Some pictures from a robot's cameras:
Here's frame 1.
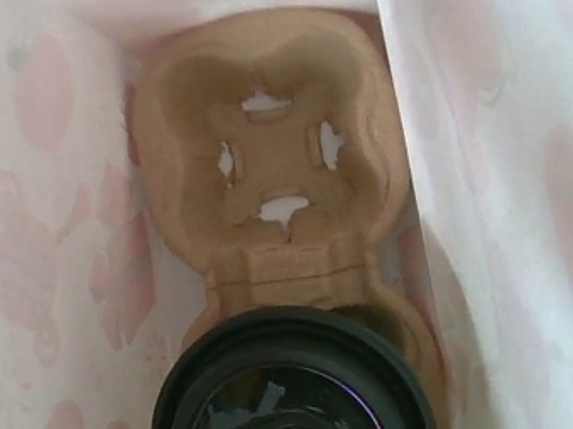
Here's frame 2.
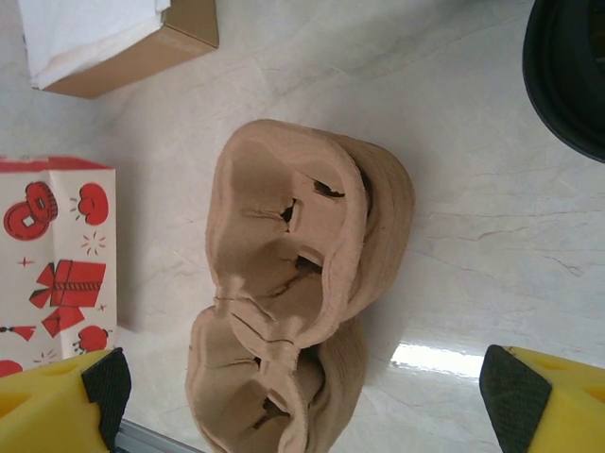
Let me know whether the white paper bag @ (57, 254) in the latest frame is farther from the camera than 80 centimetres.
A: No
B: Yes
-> A
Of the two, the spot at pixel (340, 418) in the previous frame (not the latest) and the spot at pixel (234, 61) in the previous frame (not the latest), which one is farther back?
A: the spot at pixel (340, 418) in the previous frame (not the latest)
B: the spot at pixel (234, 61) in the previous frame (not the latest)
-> B
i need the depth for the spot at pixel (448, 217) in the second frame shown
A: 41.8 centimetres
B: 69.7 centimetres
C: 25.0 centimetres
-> C
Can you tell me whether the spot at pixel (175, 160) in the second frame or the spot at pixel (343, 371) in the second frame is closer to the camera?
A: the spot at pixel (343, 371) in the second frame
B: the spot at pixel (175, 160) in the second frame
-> A
